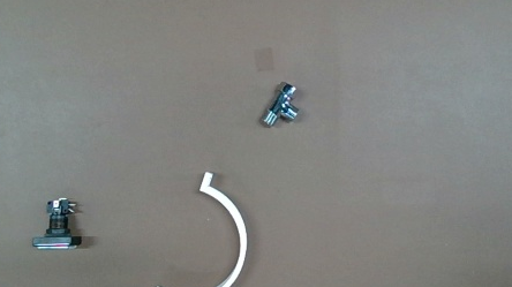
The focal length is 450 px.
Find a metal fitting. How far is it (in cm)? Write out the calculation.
Pixel: (58, 238)
Edge pixels: (57, 199), (57, 248)
Size in pixels = 248 - 199 = 49 px
Real size ~ 6.2 cm
Depth = focal length * real size / size in pixels = 450 * 6.2 / 49 = 56.9 cm
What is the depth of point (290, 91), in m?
0.575
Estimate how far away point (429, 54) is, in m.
0.588
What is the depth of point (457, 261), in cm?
59.1
